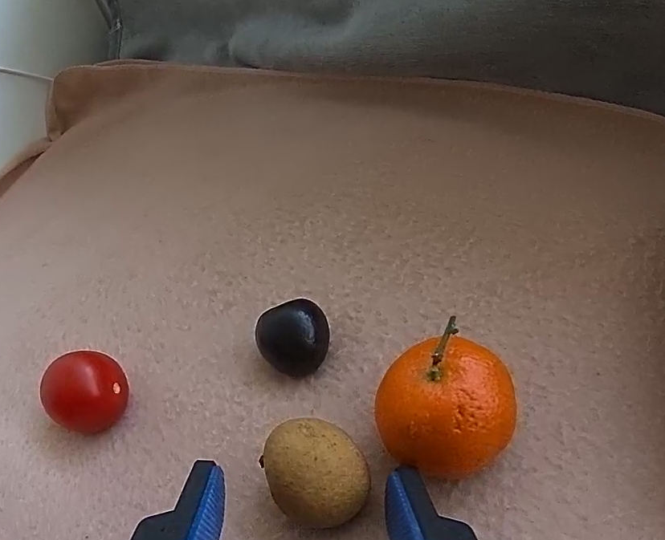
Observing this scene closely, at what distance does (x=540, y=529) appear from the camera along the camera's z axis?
0.348 ft

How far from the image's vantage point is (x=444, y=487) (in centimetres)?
12.0

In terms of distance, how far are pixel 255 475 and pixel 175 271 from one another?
0.337ft

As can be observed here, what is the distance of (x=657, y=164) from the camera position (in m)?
0.181

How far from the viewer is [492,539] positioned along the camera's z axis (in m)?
0.107

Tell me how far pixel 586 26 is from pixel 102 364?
0.232 m

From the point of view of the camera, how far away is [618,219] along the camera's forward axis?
17.0 cm

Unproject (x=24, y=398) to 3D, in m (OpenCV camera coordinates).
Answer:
(-0.129, 0.050, 0.173)

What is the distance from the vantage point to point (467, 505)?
11.5 cm

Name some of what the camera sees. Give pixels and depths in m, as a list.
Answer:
- peach blanket (297, 183): 0.225 m
- stem (437, 358): 0.117 m
- dark plum (293, 337): 0.150 m

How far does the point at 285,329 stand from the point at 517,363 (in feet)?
0.237

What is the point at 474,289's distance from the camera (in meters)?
0.164

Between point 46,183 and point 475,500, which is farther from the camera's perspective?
point 46,183

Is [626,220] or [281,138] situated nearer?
[626,220]

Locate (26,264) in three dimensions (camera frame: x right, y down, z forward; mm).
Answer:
(-171, -9, 241)

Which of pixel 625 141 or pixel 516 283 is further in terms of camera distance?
pixel 625 141

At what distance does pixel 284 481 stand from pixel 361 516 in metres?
0.026

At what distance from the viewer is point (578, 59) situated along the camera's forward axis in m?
0.188
